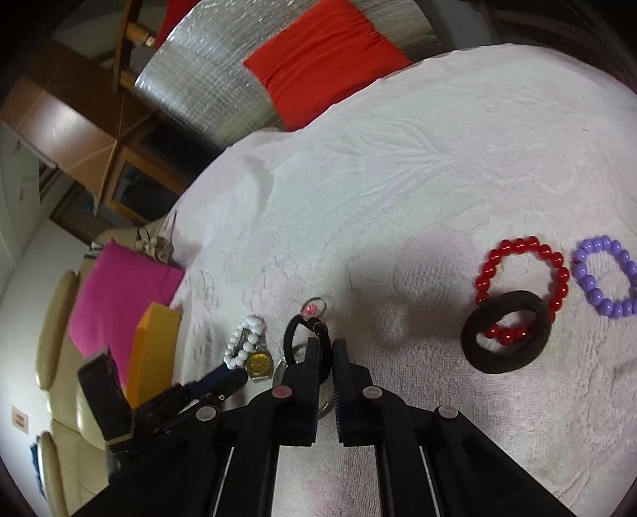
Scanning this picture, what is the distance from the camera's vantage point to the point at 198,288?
39.5cm

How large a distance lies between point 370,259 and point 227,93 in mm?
935

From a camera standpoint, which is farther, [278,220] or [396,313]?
[278,220]

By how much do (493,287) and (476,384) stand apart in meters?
0.055

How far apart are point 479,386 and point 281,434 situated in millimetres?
101

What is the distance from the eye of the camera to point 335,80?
18.65 inches

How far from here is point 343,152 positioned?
0.287 m

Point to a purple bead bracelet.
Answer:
[606, 274]

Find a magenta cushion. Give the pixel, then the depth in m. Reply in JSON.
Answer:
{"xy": [118, 287], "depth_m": 0.497}

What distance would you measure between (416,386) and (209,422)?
0.356 feet

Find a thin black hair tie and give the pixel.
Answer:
(304, 338)

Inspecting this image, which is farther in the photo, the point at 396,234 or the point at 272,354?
the point at 272,354

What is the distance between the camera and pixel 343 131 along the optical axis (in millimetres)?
322

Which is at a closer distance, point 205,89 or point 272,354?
point 272,354

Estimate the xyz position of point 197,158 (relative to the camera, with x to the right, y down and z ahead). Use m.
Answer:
(-0.537, -0.524, 0.856)

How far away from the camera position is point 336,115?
0.378 meters

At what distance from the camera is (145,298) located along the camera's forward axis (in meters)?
0.510

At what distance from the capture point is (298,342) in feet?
0.635

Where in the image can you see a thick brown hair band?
(505, 332)

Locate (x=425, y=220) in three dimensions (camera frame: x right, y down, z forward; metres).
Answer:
(0.073, -0.043, 0.160)

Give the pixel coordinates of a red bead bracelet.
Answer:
(522, 274)

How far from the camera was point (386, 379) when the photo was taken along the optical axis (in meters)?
0.136
